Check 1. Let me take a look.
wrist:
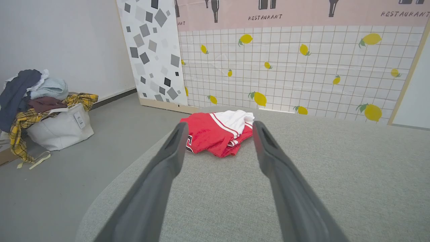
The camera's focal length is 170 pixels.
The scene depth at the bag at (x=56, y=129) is 103 centimetres.
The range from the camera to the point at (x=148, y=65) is 135 centimetres.
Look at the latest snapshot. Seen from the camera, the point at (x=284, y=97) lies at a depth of 100 centimetres.
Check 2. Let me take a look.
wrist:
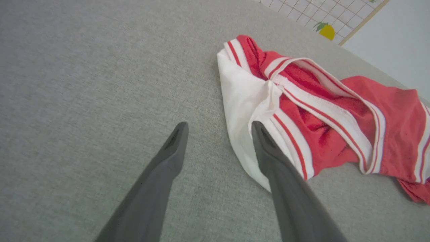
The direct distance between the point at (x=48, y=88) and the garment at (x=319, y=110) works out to 25 centimetres.
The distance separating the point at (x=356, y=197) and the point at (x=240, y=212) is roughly 13 centimetres.
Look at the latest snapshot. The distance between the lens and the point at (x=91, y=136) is 12 centimetres.
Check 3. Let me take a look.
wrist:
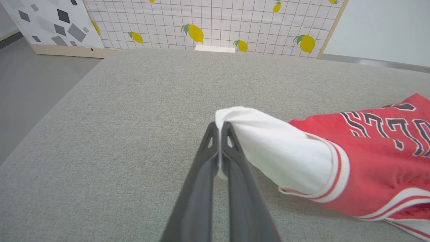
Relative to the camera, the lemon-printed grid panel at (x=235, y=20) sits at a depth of 81 centimetres.
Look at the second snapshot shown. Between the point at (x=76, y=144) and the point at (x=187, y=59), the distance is 12 centimetres.
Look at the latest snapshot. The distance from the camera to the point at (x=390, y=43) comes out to 97 centimetres.
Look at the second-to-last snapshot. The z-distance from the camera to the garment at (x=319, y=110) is 17 centimetres.
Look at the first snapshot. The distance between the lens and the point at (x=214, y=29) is 100 centimetres.
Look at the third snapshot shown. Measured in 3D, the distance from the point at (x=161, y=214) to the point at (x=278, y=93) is 26 centimetres.
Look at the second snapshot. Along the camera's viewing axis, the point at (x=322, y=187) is 16 centimetres out.
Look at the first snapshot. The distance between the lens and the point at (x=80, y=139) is 115 centimetres.
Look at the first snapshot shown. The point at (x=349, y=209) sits 23 centimetres from the camera.
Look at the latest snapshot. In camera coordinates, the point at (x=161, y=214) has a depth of 18 centimetres.
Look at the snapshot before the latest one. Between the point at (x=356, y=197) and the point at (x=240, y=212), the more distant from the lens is the point at (x=356, y=197).
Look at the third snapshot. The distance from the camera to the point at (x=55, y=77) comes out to 96 centimetres.
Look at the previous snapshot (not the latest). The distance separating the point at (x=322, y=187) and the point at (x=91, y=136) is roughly 21 centimetres.
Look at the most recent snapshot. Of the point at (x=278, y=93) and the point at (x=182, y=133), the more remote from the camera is the point at (x=278, y=93).
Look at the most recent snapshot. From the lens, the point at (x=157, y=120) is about 26 centimetres away.
